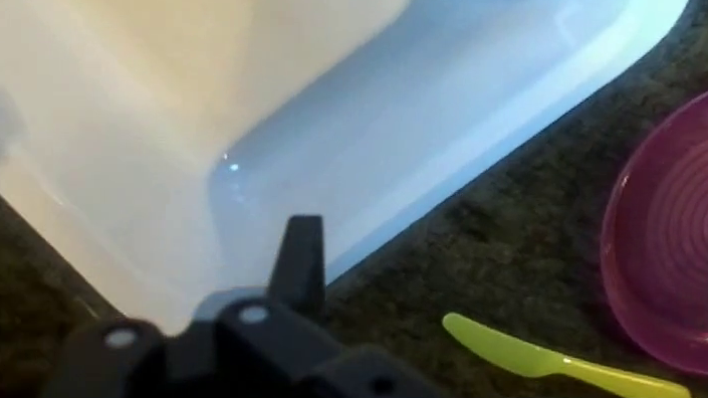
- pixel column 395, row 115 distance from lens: 53 cm.
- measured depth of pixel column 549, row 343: 45 cm.
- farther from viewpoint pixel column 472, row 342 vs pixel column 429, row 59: Pixel column 429, row 59.
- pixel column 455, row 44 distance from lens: 55 cm.
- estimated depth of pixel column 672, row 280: 44 cm.
